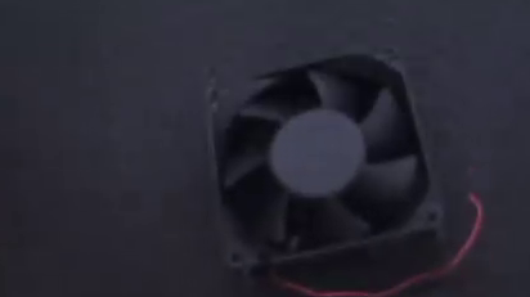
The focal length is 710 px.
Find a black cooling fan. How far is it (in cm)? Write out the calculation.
Location: (323, 167)
Opposite edges: (219, 183), (419, 136)
Size in pixels = √((419 - 219)² + (183 - 136)²) = 205 px
Real size ≈ 9.3 cm
Depth = focal length · real size / size in pixels = 710 · 9.3 / 205 = 32.2 cm
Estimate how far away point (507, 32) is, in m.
0.35
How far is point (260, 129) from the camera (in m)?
0.33
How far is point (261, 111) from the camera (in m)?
0.33
